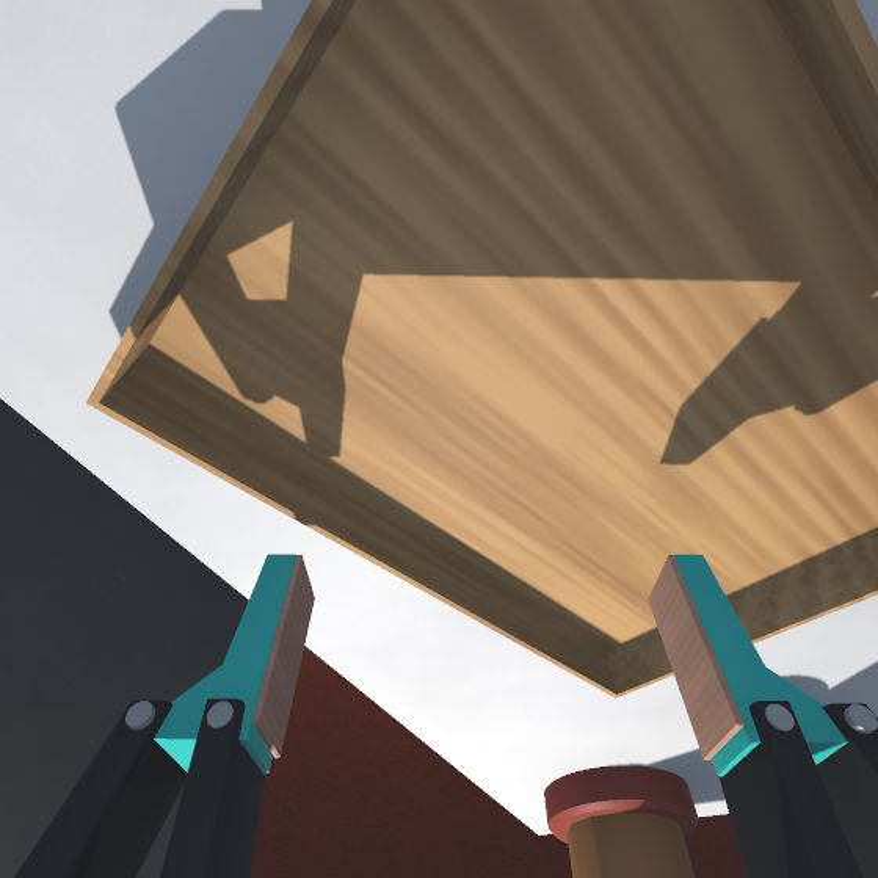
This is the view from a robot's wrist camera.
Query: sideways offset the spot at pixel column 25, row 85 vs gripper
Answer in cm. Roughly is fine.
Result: Left 9 centimeters.
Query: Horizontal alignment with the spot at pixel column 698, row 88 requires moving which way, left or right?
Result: Right.
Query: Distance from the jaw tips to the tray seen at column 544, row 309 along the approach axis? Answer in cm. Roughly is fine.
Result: 4 centimeters.
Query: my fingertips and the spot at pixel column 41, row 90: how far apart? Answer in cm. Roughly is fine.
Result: 14 centimeters.
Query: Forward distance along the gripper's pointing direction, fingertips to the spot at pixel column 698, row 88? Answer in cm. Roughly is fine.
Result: 4 centimeters.
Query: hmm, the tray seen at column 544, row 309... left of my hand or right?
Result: Right.
